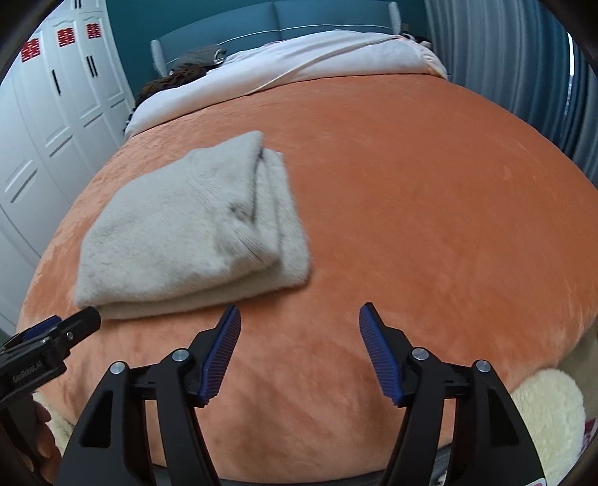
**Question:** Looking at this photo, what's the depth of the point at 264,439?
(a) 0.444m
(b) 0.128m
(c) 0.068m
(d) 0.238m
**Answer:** b

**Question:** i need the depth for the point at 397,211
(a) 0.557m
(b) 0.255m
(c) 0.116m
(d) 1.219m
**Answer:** b

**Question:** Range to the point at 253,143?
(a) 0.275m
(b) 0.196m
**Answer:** a

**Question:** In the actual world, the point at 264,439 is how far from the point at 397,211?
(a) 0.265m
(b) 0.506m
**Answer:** a

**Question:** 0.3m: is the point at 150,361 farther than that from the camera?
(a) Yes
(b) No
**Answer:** b

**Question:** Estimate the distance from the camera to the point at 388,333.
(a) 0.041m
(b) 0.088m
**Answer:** b

